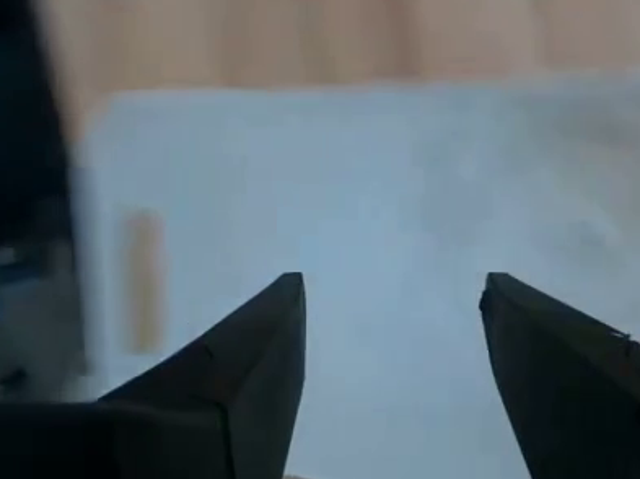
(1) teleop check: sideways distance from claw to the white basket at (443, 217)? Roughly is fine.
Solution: About 3 centimetres right.
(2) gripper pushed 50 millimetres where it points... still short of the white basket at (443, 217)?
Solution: Yes
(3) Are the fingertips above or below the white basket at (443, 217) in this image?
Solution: The fingertips appear below the white basket at (443, 217) in the image.
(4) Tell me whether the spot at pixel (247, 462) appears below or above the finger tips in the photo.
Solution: In the photo, the spot at pixel (247, 462) is below the finger tips.
